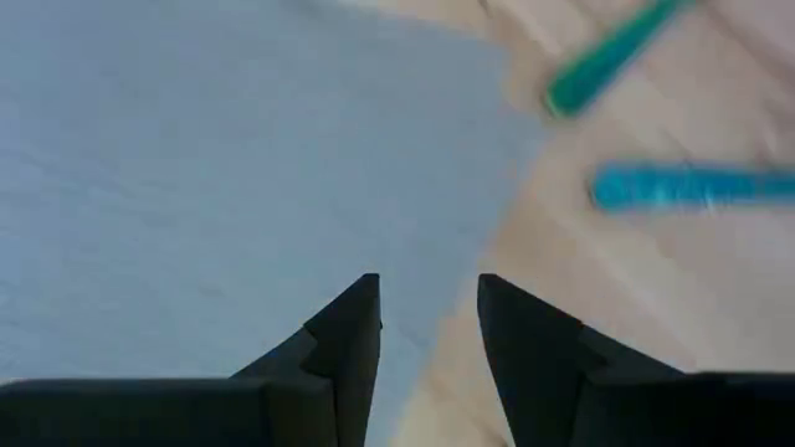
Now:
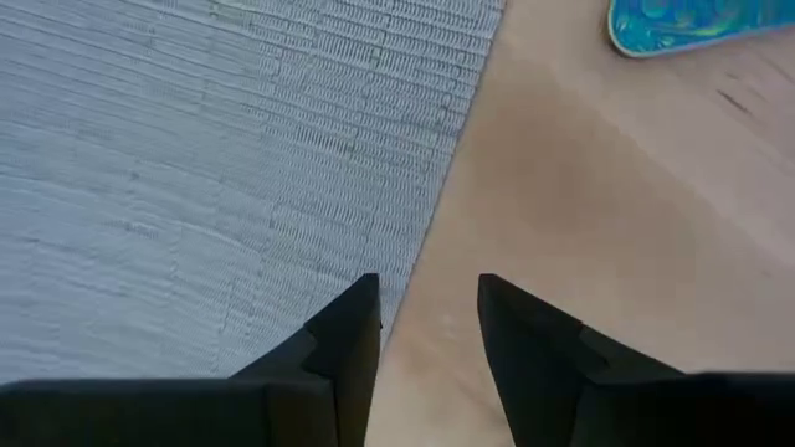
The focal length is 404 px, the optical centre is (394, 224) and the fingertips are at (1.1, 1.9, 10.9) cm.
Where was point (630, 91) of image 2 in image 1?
[602, 227]
